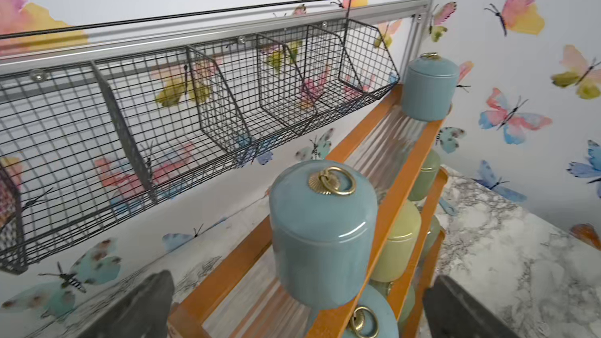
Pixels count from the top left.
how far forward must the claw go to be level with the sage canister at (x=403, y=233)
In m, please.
Approximately 0.174 m.

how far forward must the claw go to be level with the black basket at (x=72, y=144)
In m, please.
Approximately 0.239 m.

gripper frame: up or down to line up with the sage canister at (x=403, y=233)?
Down.

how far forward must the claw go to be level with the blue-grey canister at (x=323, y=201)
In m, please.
Approximately 0.076 m.

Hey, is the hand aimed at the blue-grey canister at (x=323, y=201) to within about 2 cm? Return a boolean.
False

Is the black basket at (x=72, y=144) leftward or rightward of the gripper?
Left.

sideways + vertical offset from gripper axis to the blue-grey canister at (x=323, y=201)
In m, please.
Right by 0.018 m, then down by 0.030 m.

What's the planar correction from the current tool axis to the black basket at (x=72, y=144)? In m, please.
Left by 0.288 m, then down by 0.082 m.

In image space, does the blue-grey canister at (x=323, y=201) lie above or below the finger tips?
Above.

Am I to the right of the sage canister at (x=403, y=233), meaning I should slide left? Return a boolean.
False

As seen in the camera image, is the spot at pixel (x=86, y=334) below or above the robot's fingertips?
Below.

